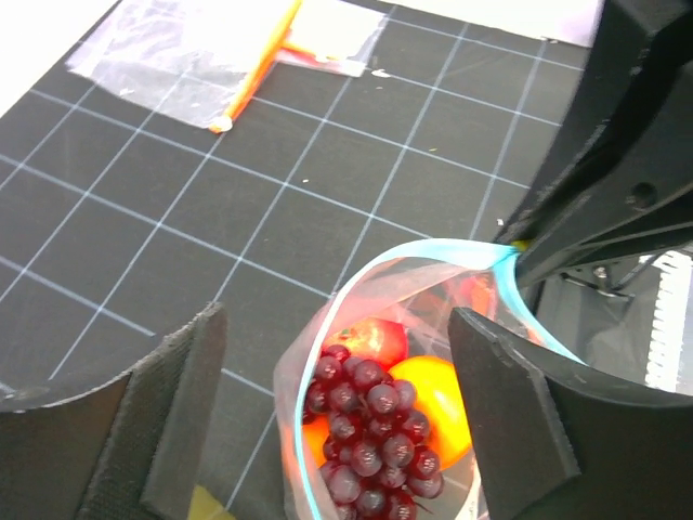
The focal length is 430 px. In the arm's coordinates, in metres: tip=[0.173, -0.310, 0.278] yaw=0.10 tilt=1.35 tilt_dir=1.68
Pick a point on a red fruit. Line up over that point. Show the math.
Red fruit: pixel (427, 488)
Where the gripper would land: (355, 390)
Offset right in the image ≈ 0.042 m
Offset up in the image ≈ -0.058 m
Image right, in the arm's axes = (cos(yaw), sin(yaw)) = (cos(0.10), sin(0.10)) = (0.995, 0.100)
Image up, in the arm's axes = (-sin(yaw), cos(yaw)) = (-0.100, 0.995)
Move = offset right × image right + offset up × image up = 0.042 × (0.995, 0.100) + (-0.058) × (-0.100, 0.995) = (0.048, -0.054) m
Target = tip + move = (0.173, -0.310) + (0.048, -0.054) = (0.221, -0.364) m
Length of the move = √(0.048² + (-0.054)²) = 0.072 m
Lined up to begin with (within 0.02 m)? 0.072 ≥ 0.02, so no
